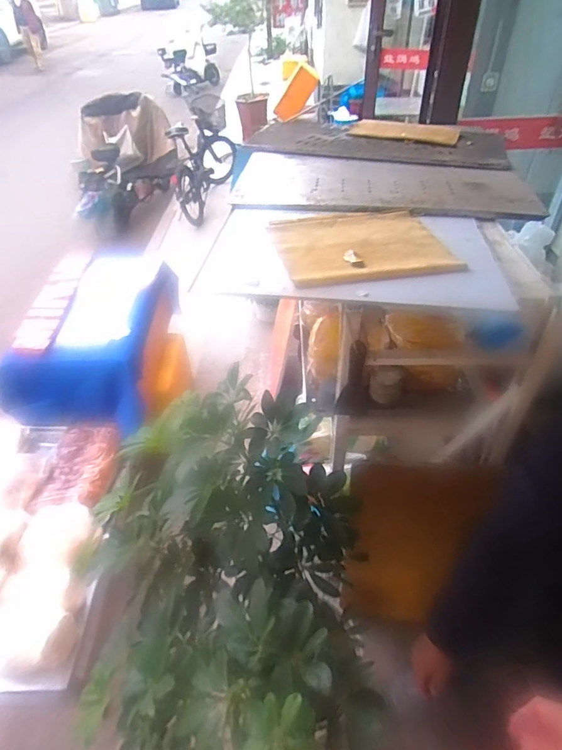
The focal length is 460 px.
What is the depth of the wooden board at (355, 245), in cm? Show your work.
Edge pixels: (268, 226), (466, 267)
Real span ≈ 43.0 cm
Span in pixels = √((466 − 268)² + (267 − 226)²) = 202 px
Distance from the camera = focal length × real span / span in pixels = 460 × 43.0 / 202 = 97.9 cm
